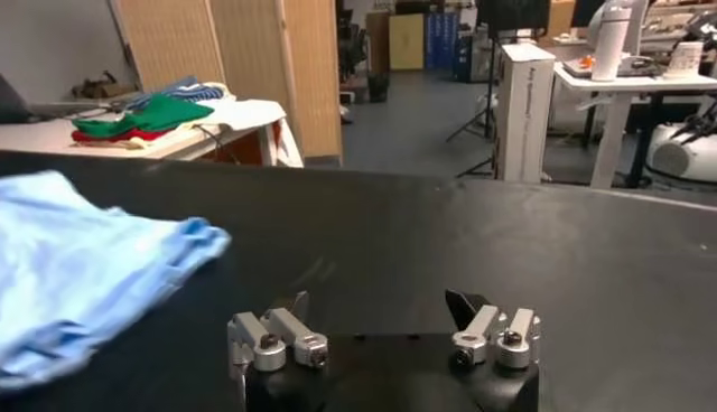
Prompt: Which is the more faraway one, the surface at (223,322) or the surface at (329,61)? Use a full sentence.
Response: Ranking the surface at (223,322) and the surface at (329,61) by depth, the farther comes out as the surface at (329,61).

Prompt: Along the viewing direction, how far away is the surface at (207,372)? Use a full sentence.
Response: Seen from the camera, the surface at (207,372) lies at a depth of 27.6 centimetres.

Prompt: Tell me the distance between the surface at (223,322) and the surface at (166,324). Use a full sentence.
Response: The real-world distance between the surface at (223,322) and the surface at (166,324) is approximately 5.3 centimetres.

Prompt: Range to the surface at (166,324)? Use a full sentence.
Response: The distance between the camera and the surface at (166,324) comes out to 32.5 centimetres.

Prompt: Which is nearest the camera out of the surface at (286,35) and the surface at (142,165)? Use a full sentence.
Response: Weighing the surface at (286,35) against the surface at (142,165) for camera distance, the nearer is the surface at (142,165).

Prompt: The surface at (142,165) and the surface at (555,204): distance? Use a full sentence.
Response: The direct distance between the surface at (142,165) and the surface at (555,204) works out to 73.3 centimetres.

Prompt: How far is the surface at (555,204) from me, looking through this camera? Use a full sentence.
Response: The estimated depth of the surface at (555,204) from the camera is 45.9 centimetres.

